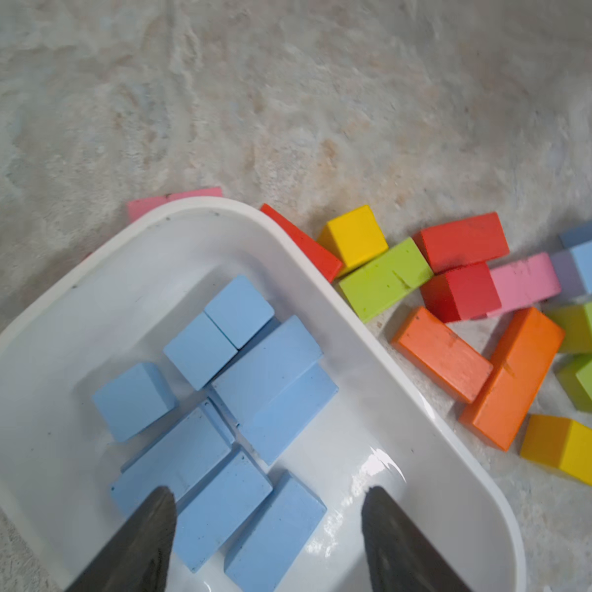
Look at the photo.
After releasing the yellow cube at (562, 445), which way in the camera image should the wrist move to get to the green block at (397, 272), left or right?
left
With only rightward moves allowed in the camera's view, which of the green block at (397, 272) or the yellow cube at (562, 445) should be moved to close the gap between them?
the green block
